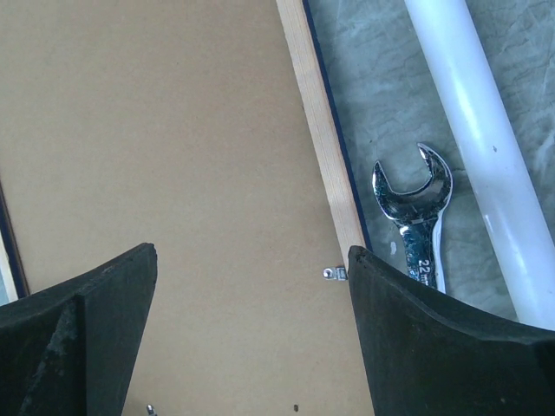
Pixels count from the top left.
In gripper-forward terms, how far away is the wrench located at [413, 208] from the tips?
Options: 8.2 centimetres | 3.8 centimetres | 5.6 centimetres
5.6 centimetres
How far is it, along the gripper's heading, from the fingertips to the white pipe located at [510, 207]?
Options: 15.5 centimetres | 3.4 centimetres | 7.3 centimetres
3.4 centimetres
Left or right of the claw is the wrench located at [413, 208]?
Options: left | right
right
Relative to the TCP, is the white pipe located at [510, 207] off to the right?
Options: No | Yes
Yes
